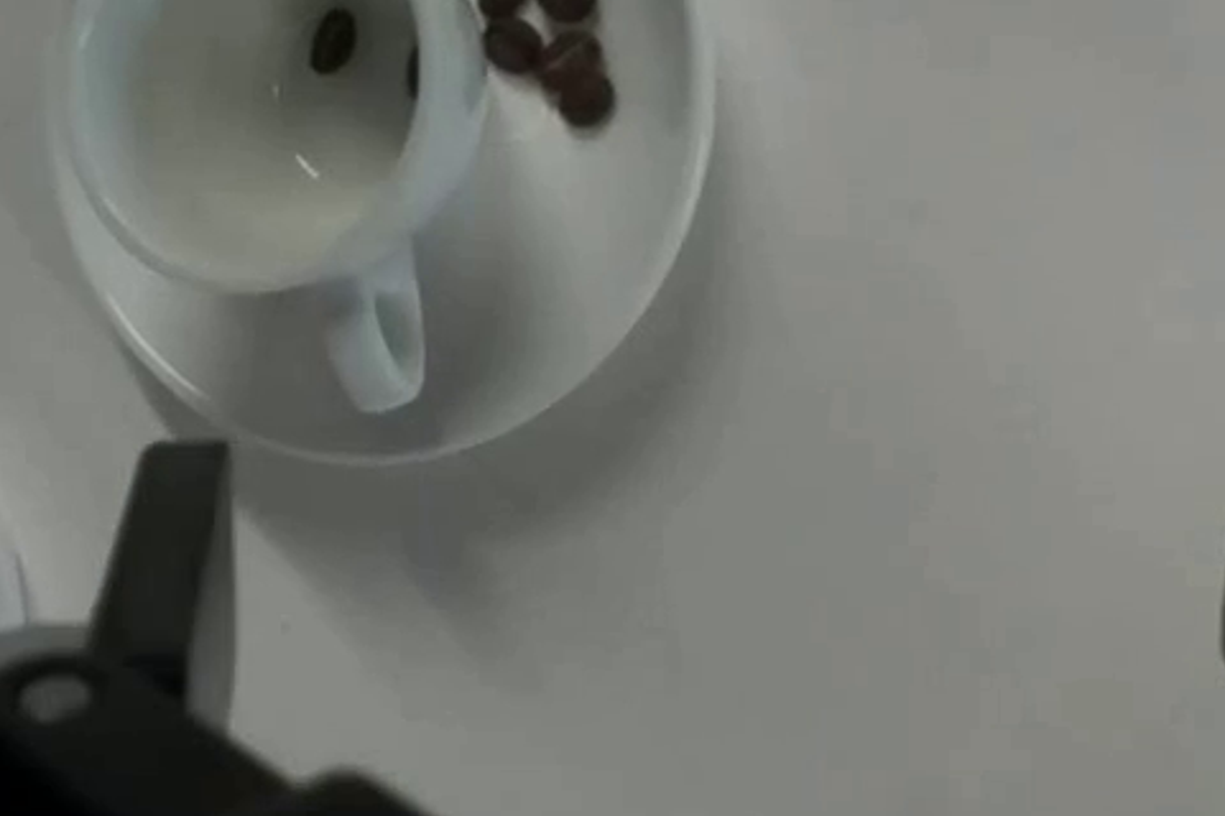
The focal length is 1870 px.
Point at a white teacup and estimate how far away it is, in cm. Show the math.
Pixel: (269, 174)
Edges: (63, 76), (468, 172)
Apparent span = sqrt((468 - 63)^2 + (172 - 76)^2) = 416 px
Real span ≈ 6.8 cm
Distance from the camera = focal length * real span / apparent span = 1870 * 6.8 / 416 = 30.6 cm
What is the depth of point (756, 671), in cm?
29.9
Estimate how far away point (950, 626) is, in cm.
28.5
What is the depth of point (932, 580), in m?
0.286
